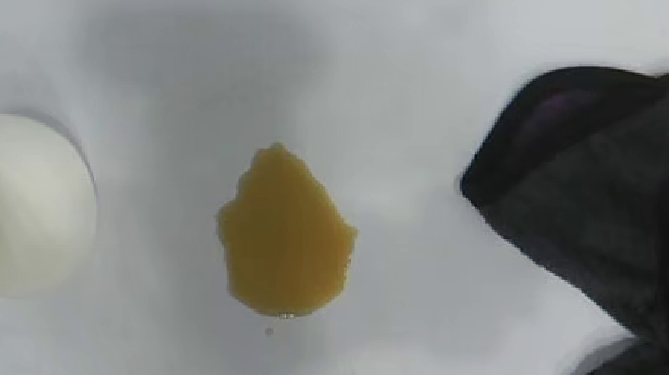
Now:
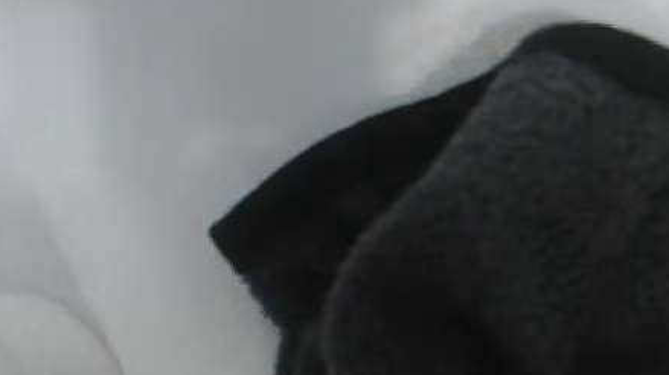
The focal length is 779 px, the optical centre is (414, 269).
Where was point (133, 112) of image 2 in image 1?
[84, 125]
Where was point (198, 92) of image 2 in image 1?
[109, 113]
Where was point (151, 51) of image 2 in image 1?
[89, 99]
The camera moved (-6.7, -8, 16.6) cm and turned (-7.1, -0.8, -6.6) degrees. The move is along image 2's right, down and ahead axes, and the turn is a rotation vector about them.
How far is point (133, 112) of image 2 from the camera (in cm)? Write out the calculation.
Match in image 1: (84, 125)
Lens distortion: small
Corrected for the turn = (84, 125) rotated by (7.1, 0.8, 6.6) degrees = (111, -14)
Shift in y = -14 - 112 = -126 px
Pixels from centre = -14 - 269 = -283 px
Depth = (focal length × move down - pixels from centre × move ahead) / shift = (779 × (-8) - (-283) × 16.6) / (-126) = (-6232 - (-4697.8)) / (-126) = -1534.2 / (-126) = 12.2 cm
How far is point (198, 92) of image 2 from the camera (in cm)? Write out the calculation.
Match in image 1: (109, 113)
Lens distortion: small
Corrected for the turn = (109, 113) rotated by (7.1, 0.8, 6.6) degrees = (137, -24)
Shift in y = -24 - 92 = -116 px
Pixels from centre = -24 - 269 = -293 px
Depth = (focal length × move down - pixels from centre × move ahead) / shift = (779 × (-8) - (-293) × 16.6) / (-116) = (-6232 - (-4863.8)) / (-116) = -1368.2 / (-116) = 11.8 cm
